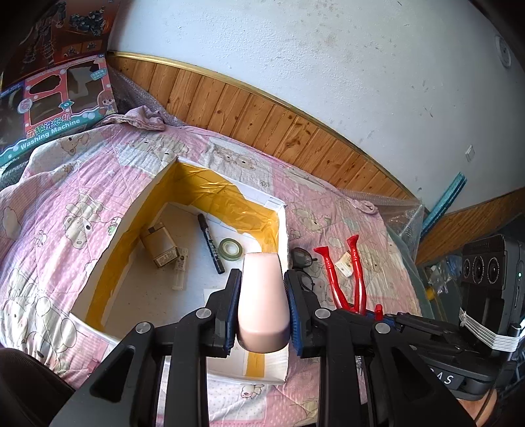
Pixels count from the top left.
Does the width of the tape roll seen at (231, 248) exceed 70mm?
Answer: Nope.
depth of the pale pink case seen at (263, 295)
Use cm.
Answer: 8.8cm.
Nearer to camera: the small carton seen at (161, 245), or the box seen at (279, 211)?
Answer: The small carton.
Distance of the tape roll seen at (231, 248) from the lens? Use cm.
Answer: 39.9cm.
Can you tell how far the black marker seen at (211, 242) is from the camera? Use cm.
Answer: 37.4cm.
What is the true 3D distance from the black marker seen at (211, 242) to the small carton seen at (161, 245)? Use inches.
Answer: 4.4in.
